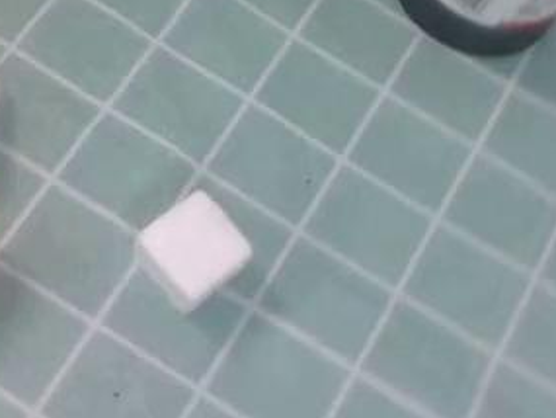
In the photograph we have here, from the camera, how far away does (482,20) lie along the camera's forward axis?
24.01 inches

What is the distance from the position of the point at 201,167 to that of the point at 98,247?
7.2cm

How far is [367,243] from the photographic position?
0.586 metres

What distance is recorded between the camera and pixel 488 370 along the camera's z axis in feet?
1.851

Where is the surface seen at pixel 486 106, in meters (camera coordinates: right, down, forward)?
(0.115, -0.056, 0.643)

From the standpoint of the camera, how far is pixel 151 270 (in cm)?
53.7

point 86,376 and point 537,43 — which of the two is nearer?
point 86,376

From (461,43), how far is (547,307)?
0.150m

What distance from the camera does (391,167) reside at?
613 millimetres

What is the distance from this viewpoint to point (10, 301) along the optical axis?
52.1 cm

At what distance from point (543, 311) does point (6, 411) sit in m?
0.263

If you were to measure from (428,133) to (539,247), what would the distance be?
0.270 ft

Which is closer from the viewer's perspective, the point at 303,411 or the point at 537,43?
the point at 303,411

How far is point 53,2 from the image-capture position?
60.5 cm

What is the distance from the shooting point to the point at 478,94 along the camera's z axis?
645 mm

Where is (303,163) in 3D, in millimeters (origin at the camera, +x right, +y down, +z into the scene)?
(13, -24, 601)

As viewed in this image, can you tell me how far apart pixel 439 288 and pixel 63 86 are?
21.2 cm

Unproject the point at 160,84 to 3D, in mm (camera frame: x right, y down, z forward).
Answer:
(-60, -64, 597)

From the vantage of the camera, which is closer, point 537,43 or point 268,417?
point 268,417

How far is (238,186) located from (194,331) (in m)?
0.084

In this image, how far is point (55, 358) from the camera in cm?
51.3
